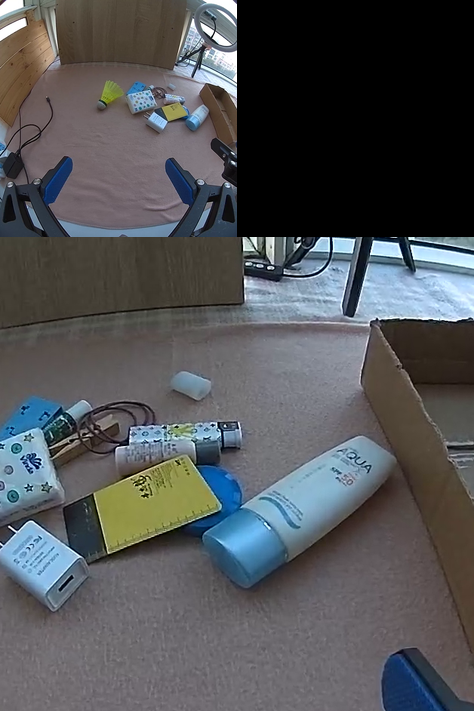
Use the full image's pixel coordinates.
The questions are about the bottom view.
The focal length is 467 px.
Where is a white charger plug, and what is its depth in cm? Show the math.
Position in the image: (43, 565)
Edges: (23, 587), (62, 541)
Size in the image = sqrt((62 - 23)^2 + (587 - 541)^2) = 60 px
Actual size ≈ 3.6 cm
Distance from the camera = focal length * actual size / size in the image = 467 * 3.6 / 60 = 28.0 cm
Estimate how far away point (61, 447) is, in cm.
33.5
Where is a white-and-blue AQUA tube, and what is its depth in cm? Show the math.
Position in the image: (299, 510)
Edges: (281, 478), (323, 537)
Size in the image = sqrt((323 - 281)^2 + (537 - 478)^2) = 72 px
Actual size ≈ 4.4 cm
Distance from the camera = focal length * actual size / size in the image = 467 * 4.4 / 72 = 28.5 cm
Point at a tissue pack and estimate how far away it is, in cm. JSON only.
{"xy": [4, 484], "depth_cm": 29.3}
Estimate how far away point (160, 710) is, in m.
0.230
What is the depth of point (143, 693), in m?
0.237
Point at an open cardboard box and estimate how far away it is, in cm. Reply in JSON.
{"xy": [446, 475], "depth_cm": 24.1}
